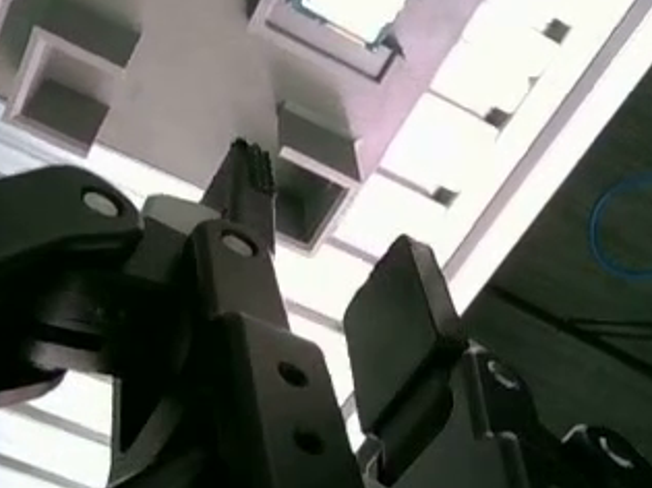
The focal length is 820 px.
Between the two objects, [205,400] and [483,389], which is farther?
[483,389]

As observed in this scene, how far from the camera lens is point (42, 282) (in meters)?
0.102

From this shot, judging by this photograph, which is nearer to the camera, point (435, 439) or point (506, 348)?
point (435, 439)

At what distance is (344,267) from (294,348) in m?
0.282

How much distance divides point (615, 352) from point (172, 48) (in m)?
1.237

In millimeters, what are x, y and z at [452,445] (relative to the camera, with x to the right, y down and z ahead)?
(17, 28, 114)

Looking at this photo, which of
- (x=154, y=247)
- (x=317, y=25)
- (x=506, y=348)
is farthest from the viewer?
(x=506, y=348)

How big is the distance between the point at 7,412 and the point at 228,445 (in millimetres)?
366

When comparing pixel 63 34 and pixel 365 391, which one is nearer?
pixel 365 391

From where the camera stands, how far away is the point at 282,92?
12.93 inches

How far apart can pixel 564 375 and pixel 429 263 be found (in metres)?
1.413

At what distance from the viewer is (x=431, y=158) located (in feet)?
1.161

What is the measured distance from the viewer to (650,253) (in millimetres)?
1396

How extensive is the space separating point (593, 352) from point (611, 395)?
4.49 inches

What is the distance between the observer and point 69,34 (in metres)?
0.278

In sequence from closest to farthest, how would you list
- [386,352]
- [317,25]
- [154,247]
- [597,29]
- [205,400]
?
[205,400], [154,247], [386,352], [317,25], [597,29]

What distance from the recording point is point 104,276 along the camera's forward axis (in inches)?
4.23

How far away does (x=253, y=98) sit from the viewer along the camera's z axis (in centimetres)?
32.9

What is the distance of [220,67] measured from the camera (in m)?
0.321

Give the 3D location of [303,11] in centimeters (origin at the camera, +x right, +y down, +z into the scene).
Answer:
(-0.9, -8.4, 30.0)

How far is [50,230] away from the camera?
0.100 m

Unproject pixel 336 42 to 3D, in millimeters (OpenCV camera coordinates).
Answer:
(3, -75, 310)
